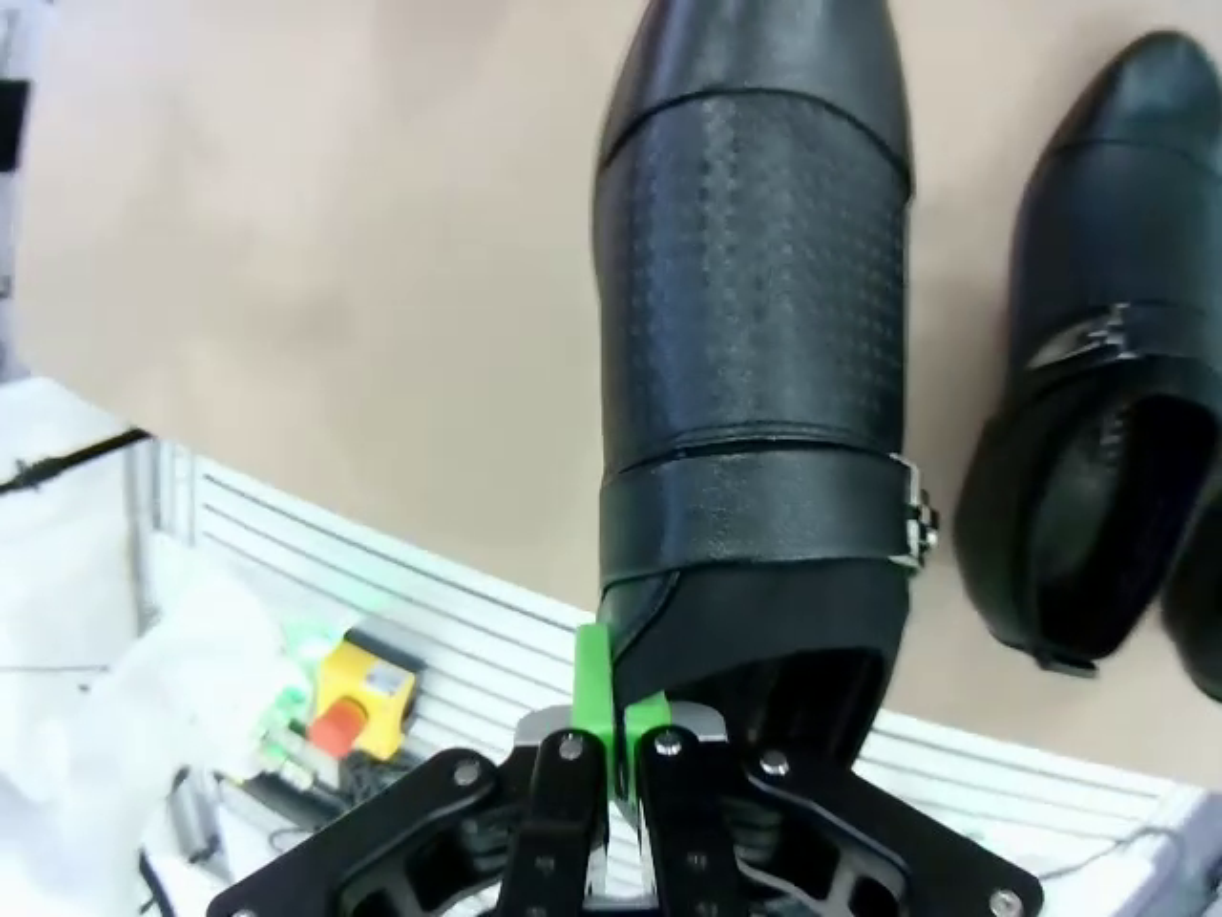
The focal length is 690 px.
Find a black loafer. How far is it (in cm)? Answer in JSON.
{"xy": [760, 514], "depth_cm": 11.8}
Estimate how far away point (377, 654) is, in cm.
57.4
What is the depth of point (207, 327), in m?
0.35
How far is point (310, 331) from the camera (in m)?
0.33
